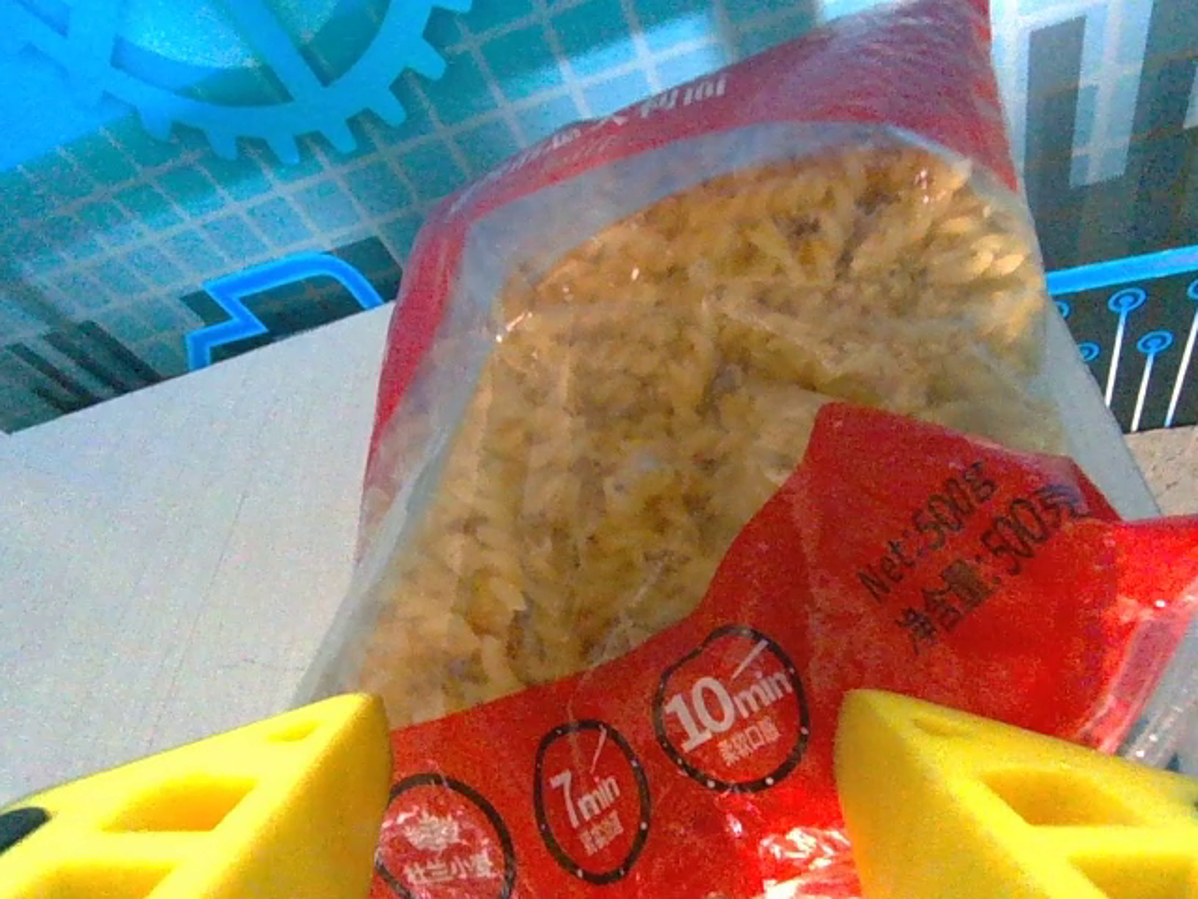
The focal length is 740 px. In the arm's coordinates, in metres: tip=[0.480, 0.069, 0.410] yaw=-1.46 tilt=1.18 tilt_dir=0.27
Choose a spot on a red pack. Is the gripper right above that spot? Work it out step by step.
Red pack: pixel (833, 501)
Spot straight below the gripper: (644, 756)
Offset right in the image ≈ 0.032 m
Offset up in the image ≈ 0.029 m
Image right, in the arm's axes = (cos(yaw), sin(yaw)) = (cos(-1.46), sin(-1.46)) = (0.111, -0.994)
Image up, in the arm's axes = (-sin(yaw), cos(yaw)) = (0.994, 0.111)
Move = offset right × image right + offset up × image up = 0.032 × (0.111, -0.994) + 0.029 × (0.994, 0.111) = (0.032, -0.029) m
Goal = tip + move = (0.480, 0.069) + (0.032, -0.029) = (0.512, 0.040) m
Distance to move = √(0.032² + (-0.029)²) = 0.043 m
Lined up (within 0.02 m)? 0.043 ≥ 0.02, so no
